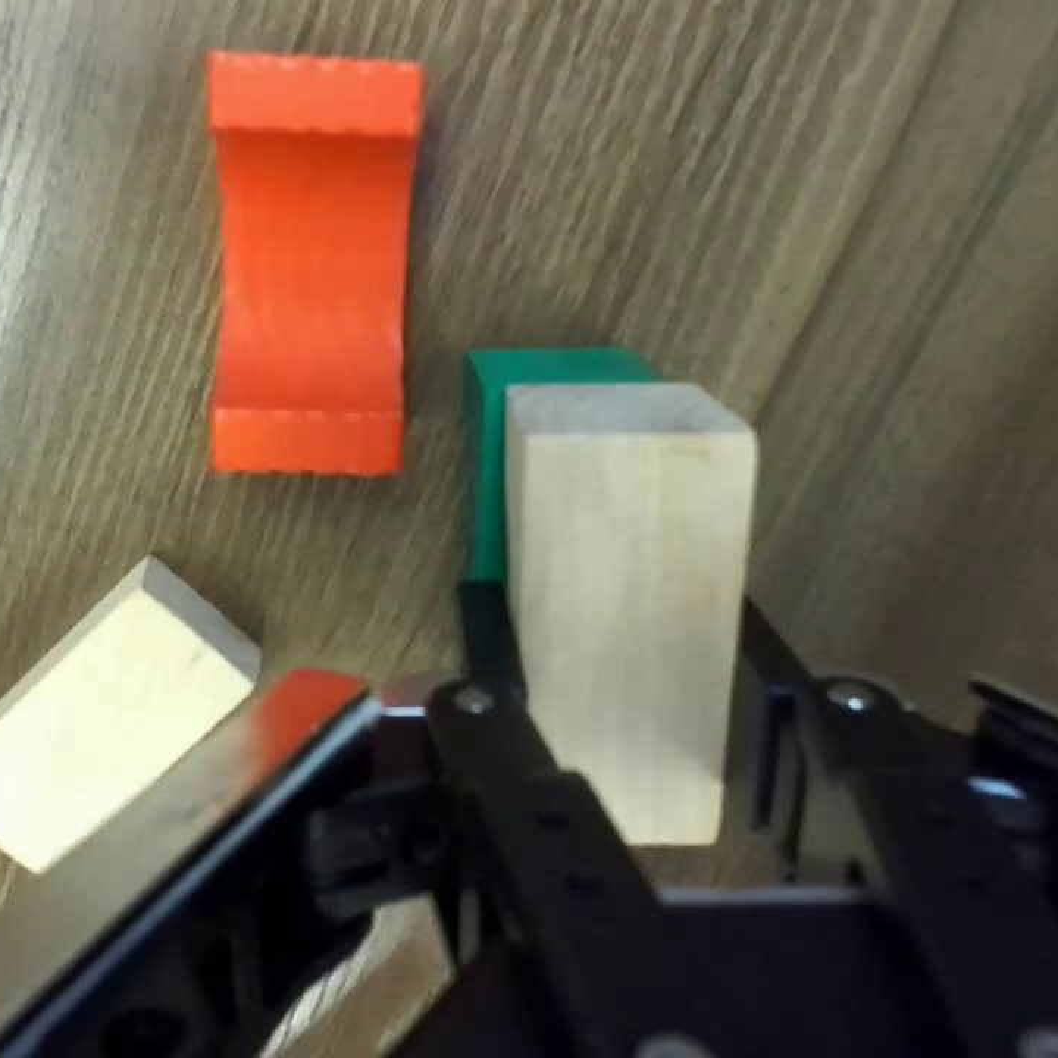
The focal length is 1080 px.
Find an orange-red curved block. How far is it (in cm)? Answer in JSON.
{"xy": [313, 115], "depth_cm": 14.9}
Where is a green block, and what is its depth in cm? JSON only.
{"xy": [503, 369], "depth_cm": 18.1}
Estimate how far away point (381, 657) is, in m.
0.214
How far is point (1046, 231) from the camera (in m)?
0.191
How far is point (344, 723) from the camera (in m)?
0.124
